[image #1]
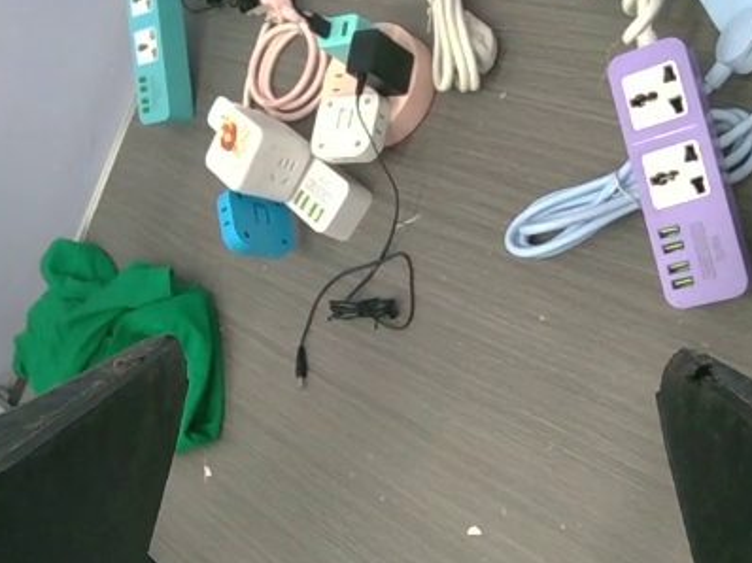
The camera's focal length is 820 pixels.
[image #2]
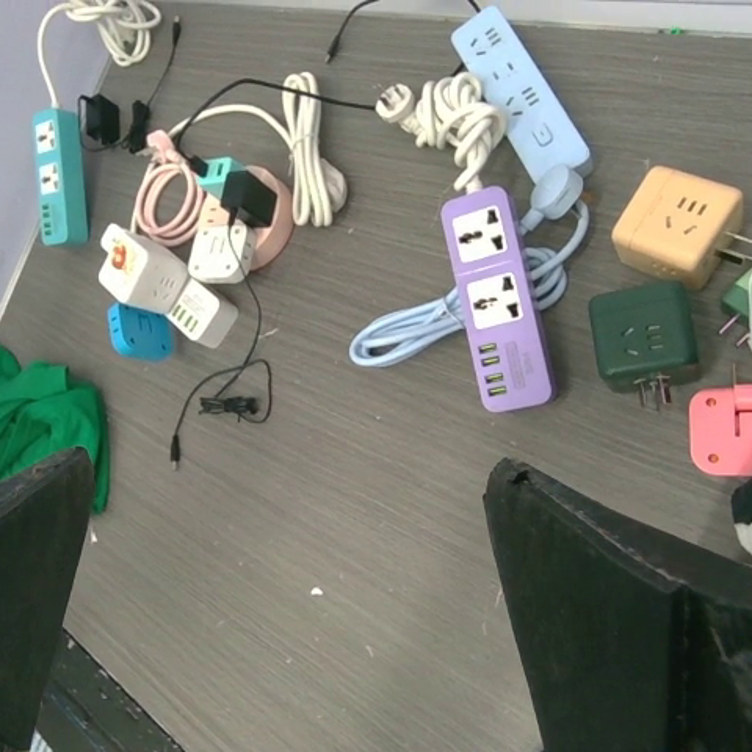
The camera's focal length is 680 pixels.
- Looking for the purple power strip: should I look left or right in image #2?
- Right.
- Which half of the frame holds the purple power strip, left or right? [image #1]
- Right.
